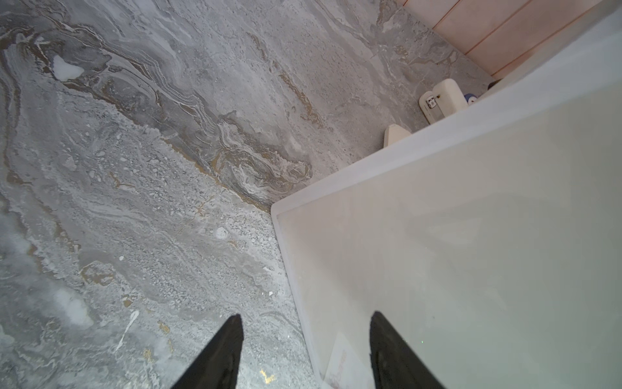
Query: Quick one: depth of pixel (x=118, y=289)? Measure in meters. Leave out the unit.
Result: 0.170
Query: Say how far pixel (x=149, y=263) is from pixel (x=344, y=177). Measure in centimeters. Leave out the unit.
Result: 17.1
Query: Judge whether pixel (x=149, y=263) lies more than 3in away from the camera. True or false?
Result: true
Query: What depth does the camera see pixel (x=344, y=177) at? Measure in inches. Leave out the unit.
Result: 5.0
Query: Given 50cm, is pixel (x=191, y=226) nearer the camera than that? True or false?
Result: true
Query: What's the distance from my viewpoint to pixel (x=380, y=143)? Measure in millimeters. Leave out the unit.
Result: 271
